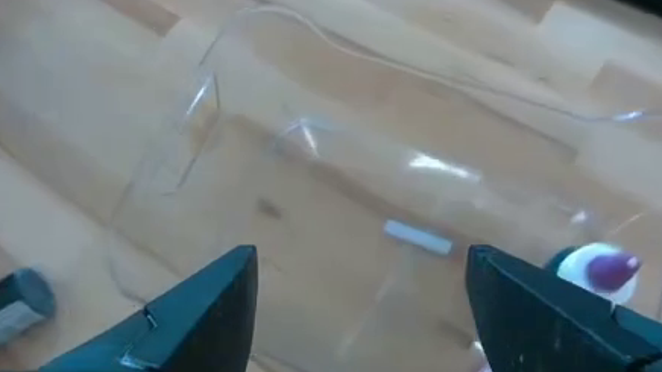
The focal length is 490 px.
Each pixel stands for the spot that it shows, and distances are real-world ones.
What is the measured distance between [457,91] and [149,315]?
12.84 inches

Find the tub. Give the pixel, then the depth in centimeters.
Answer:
(453, 190), 33.5 centimeters

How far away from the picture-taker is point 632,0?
1.234 ft

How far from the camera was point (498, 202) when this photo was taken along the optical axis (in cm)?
32.9

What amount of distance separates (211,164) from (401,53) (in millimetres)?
166

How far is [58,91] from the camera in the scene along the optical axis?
1.296ft

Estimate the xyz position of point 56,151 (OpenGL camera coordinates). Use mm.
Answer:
(-209, 27, -374)

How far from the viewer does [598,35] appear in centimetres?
37.0

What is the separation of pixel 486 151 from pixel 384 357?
6.11 inches

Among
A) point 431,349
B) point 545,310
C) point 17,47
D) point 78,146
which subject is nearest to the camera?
point 545,310

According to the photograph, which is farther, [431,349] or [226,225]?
[226,225]

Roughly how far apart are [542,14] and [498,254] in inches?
13.47

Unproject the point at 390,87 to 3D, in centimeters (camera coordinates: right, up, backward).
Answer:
(4.4, 7.3, -36.9)

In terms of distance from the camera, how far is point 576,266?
0.682 feet

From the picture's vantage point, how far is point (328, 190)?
343 mm

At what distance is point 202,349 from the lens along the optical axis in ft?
0.229

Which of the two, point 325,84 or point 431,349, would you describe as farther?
point 325,84

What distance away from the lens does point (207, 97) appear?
380 mm
